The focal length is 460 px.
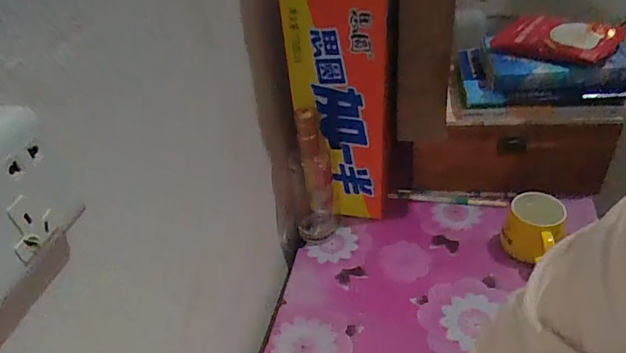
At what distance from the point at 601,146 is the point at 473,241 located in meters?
0.317

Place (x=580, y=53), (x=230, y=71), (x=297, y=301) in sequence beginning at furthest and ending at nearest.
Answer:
(x=580, y=53), (x=297, y=301), (x=230, y=71)

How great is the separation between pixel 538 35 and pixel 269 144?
61.0 cm

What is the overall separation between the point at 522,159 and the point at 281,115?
518mm

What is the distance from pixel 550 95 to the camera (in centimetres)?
85.0

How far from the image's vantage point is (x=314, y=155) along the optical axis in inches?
30.68

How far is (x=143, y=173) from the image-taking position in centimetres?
79.5

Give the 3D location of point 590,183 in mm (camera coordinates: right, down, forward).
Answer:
(588, 15, 972)

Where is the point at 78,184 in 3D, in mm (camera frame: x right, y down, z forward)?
(-402, 13, 787)

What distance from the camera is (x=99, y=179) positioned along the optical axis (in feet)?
2.584

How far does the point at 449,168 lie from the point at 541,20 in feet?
1.275

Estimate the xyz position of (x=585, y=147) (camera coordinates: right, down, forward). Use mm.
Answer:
(525, -55, 884)

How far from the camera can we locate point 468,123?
87.2 centimetres

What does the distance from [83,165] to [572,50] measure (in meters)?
0.899

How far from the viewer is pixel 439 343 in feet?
2.246

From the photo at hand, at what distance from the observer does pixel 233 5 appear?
1.831 ft

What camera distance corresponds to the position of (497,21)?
1.364 meters

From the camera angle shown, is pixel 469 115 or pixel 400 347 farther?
pixel 469 115

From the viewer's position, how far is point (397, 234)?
86.9cm

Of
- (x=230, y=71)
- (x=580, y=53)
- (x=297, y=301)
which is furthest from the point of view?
(x=580, y=53)

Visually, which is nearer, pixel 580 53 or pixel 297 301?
pixel 297 301

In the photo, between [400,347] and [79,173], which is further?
[79,173]

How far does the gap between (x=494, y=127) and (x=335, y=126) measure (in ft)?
1.053
